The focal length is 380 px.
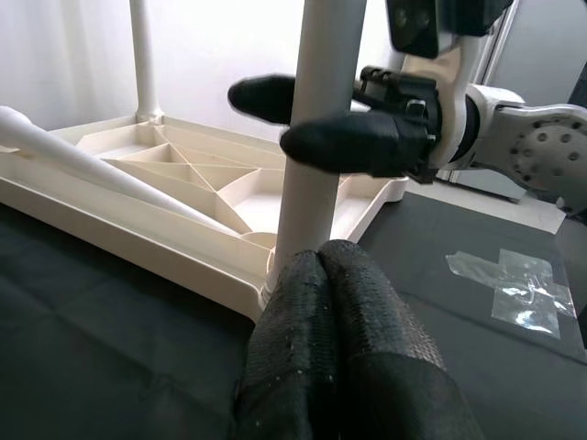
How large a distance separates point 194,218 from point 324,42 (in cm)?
19.0

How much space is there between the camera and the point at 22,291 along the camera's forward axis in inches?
11.74

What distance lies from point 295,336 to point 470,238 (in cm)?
48.8

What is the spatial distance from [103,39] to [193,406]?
652 mm

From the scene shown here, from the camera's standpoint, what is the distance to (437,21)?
172mm

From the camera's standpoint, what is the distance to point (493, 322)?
34.7cm

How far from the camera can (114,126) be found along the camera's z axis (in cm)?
58.5

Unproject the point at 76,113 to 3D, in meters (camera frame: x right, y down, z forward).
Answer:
(-0.386, -0.185, 0.653)

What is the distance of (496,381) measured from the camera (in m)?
0.286

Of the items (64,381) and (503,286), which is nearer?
(64,381)

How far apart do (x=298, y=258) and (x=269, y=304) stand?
0.018 metres

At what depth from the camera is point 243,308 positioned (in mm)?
278

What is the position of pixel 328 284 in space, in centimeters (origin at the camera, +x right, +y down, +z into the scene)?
(0.7, 1.3, 7.7)

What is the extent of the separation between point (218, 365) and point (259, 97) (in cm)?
18.0

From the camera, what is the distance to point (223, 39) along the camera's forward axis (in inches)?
33.64

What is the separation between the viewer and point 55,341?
0.265 m

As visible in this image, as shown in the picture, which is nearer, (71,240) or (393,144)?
(393,144)

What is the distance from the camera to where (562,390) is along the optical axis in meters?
0.283

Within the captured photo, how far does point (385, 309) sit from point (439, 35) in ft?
0.534

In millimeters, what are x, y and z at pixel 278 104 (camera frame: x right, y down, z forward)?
(-10, -65, 215)

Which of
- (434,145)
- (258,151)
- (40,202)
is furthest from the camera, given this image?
(258,151)

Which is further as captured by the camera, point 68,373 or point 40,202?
point 40,202

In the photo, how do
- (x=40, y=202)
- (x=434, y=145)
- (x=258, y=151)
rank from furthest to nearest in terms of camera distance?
(x=258, y=151) → (x=40, y=202) → (x=434, y=145)
